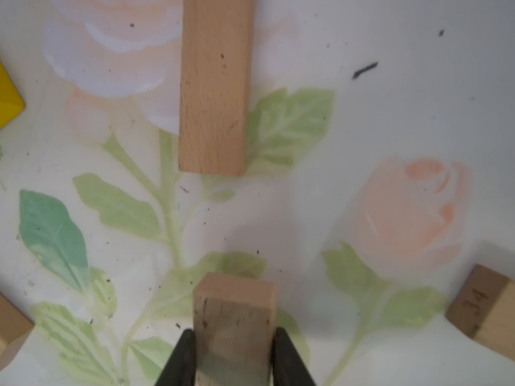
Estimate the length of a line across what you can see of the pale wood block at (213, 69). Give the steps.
Actual size: about 2.5 cm
Edges: (181, 68), (249, 71)
Size in pixels = sqrt((249 - 181)^2 + (71 - 68)^2) = 68 px
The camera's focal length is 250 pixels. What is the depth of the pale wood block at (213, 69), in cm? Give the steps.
Depth = focal length * actual size / size in pixels = 250 * 2.5 / 68 = 9.2 cm
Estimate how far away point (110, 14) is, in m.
0.105
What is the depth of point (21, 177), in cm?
11.9
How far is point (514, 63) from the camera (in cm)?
9.1
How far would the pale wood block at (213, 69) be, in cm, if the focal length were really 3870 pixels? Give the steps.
Depth = focal length * actual size / size in pixels = 3870 * 2.5 / 68 = 142.3 cm
